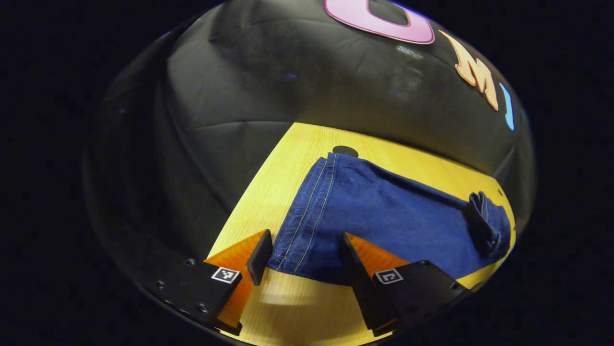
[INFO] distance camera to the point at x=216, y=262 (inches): 3
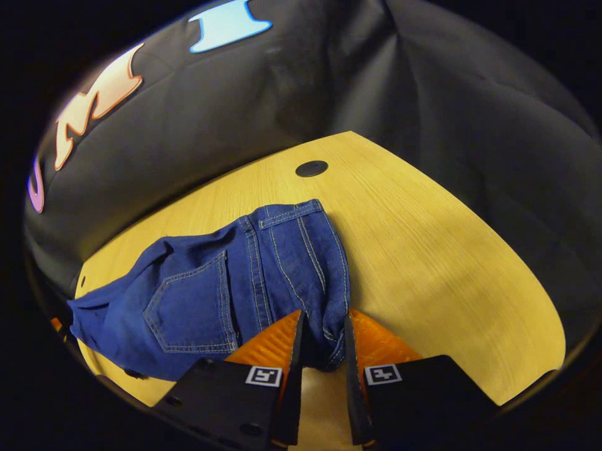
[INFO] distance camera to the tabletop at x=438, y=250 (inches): 6
